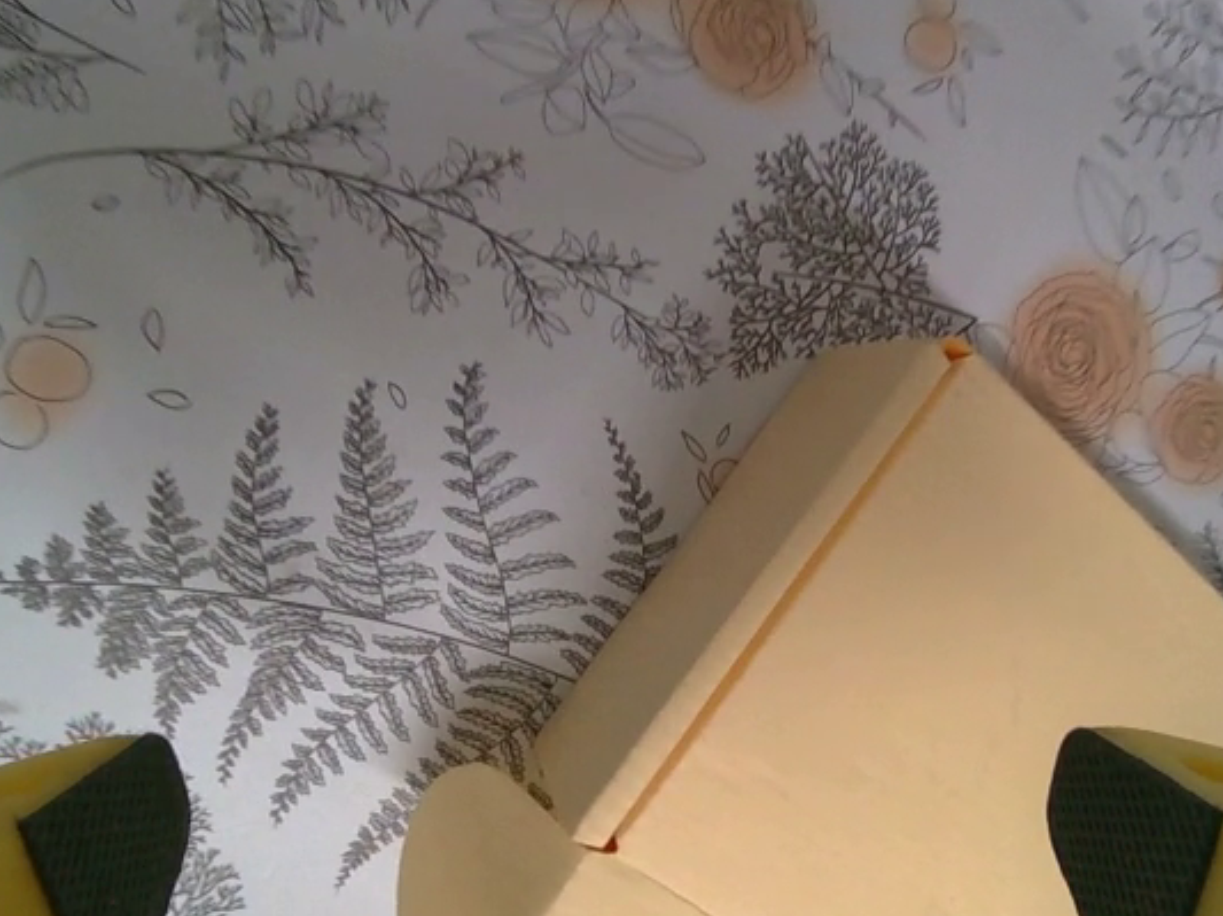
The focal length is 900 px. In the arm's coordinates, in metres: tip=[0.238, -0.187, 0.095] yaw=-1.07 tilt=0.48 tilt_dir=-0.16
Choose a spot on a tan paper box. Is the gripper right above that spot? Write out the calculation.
Tan paper box: pixel (813, 733)
Going straight down, the gripper lands at: (482, 592)
Offset right in the image ≈ 0.047 m
Offset up in the image ≈ -0.018 m
Image right, in the arm's axes = (cos(yaw), sin(yaw)) = (cos(-1.07), sin(-1.07)) = (0.480, -0.877)
Image up, in the arm's axes = (-sin(yaw), cos(yaw)) = (0.877, 0.480)
Move = offset right · image right + offset up · image up = 0.047 · (0.480, -0.877) + (-0.018) · (0.877, 0.480) = (0.007, -0.050) m
Target = tip + move = (0.238, -0.187) + (0.007, -0.050) = (0.245, -0.237) m
Length of the move = √(0.007² + (-0.050)²) = 0.050 m
Lined up (within 0.02 m)? 0.050 ≥ 0.02, so no
